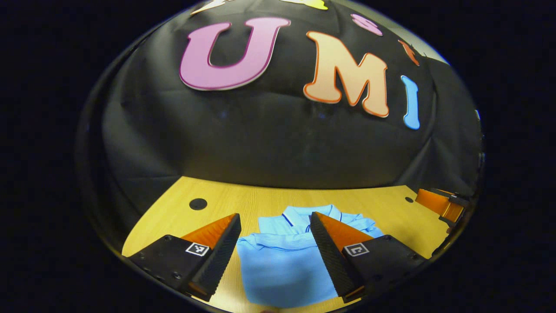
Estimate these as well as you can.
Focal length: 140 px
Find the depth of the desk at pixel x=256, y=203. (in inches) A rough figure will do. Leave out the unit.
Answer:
14
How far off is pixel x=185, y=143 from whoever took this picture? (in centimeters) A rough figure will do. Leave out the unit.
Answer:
35
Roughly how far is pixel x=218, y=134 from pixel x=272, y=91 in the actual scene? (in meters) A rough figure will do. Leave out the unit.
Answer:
0.19
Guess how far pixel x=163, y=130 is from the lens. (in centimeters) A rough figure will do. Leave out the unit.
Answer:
32
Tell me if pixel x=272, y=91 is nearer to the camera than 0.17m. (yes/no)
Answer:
No
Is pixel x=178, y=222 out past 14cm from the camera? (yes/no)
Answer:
Yes
